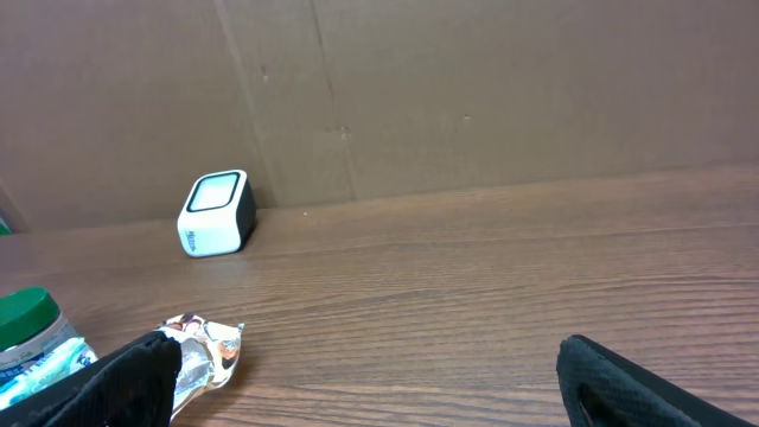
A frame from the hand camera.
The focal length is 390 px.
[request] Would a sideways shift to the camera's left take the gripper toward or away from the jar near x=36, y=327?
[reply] toward
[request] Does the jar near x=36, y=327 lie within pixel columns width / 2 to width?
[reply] no
